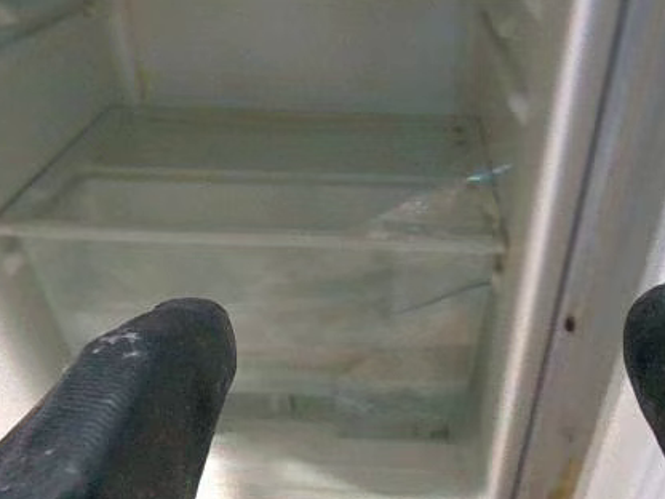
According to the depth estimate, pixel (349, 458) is 58.7 centimeters from the camera.
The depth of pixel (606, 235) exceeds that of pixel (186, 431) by 24.3 centimeters.
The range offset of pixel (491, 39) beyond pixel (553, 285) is 17.2 centimeters.
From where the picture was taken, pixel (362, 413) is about 59.1 centimeters away.
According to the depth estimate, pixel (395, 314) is 51.4 centimeters from the camera.
